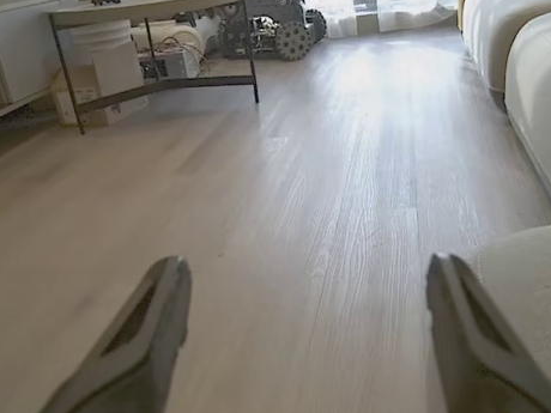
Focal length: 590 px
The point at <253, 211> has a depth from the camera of 1.46 metres.
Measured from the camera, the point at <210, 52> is 3.63 metres away.
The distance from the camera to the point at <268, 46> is 3.37 metres.
